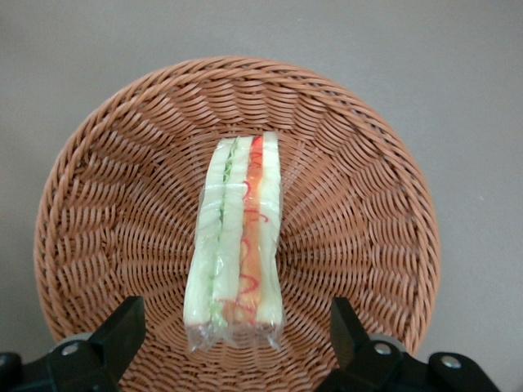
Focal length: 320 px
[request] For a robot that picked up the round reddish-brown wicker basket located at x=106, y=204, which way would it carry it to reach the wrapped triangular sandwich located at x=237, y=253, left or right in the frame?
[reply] right
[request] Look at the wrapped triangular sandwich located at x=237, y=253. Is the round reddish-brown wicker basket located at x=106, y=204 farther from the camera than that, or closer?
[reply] farther
